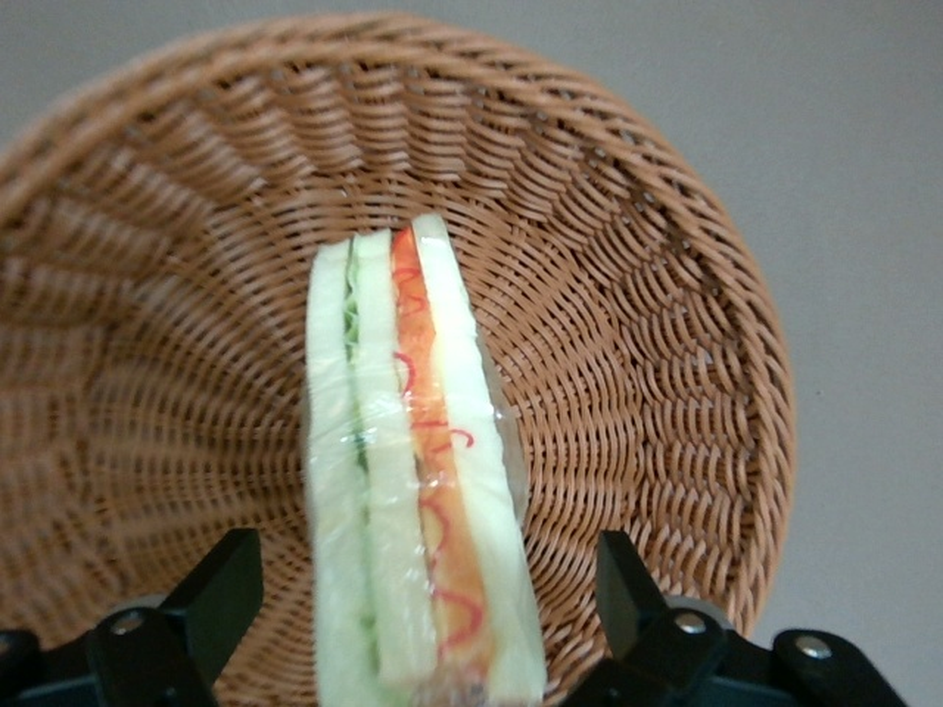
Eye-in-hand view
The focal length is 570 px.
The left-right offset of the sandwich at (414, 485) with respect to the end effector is 0.3 cm to the left.
